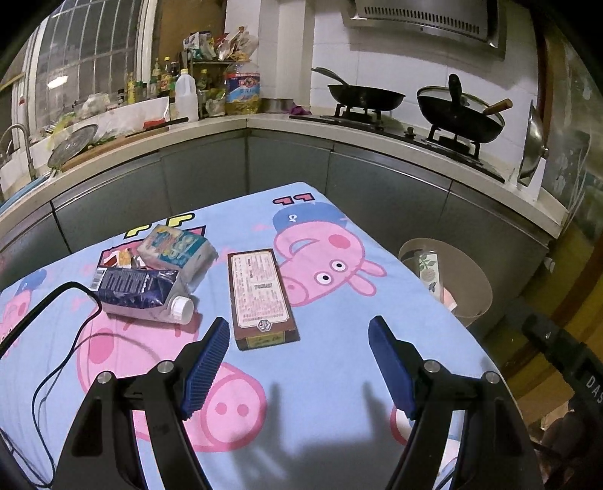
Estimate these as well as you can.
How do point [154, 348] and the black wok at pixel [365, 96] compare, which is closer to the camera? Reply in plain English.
Of point [154, 348] and the black wok at pixel [365, 96], the camera is closer to point [154, 348].
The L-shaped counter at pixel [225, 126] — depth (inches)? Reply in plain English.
The camera sees the L-shaped counter at pixel [225, 126] at a depth of 28.4 inches.
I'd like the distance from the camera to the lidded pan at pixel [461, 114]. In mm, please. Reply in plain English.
The range from the camera to the lidded pan at pixel [461, 114] is 432 millimeters.
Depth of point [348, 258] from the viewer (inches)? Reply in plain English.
The camera sees point [348, 258] at a depth of 12.8 inches.
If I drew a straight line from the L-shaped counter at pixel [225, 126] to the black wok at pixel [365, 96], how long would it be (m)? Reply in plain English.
The direct distance between the L-shaped counter at pixel [225, 126] and the black wok at pixel [365, 96] works out to 0.517 meters.
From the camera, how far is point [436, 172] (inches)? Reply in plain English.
The estimated depth of point [436, 172] from the camera is 20.0 inches.
